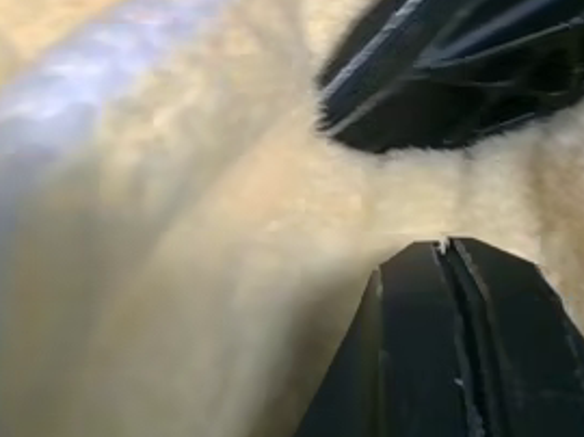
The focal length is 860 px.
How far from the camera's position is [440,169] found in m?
0.120

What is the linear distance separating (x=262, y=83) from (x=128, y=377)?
42 millimetres

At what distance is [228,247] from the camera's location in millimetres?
97

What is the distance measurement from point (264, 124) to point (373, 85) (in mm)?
18

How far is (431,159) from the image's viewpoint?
12.1 centimetres

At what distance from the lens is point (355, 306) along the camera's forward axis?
0.099 m

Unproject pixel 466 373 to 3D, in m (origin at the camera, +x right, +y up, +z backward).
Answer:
(0.014, -0.012, -0.068)

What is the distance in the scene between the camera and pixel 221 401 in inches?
3.38

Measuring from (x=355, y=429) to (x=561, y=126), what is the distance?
7.4 centimetres

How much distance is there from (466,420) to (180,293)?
0.036m

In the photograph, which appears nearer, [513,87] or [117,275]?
[117,275]

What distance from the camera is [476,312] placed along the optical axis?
0.245 feet

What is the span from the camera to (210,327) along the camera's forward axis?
9.0cm

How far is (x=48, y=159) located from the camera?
7.7 centimetres

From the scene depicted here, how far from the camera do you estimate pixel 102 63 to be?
84 mm

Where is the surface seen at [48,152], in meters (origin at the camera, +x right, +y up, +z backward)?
(-0.021, 0.006, -0.077)

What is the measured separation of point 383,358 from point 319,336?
0.026m

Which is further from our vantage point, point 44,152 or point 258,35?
point 258,35

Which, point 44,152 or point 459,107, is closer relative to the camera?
point 44,152

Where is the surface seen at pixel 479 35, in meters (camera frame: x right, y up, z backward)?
(0.026, 0.025, -0.117)

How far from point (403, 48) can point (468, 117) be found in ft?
0.048
